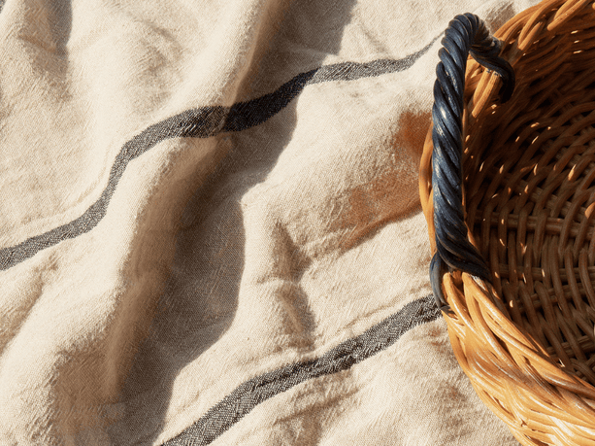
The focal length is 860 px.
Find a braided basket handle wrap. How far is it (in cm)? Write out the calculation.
Pixel: (452, 145)
Opposite edges: (444, 309), (469, 13)
Size in the image = √((469 - 444)² + (309 - 13)²) = 297 px
Real size ≈ 12.6 cm
Depth = focal length · real size / size in the image = 860 · 12.6 / 297 = 36.5 cm
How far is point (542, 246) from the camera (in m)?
0.434
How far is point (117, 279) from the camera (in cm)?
43.8
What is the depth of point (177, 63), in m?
0.532
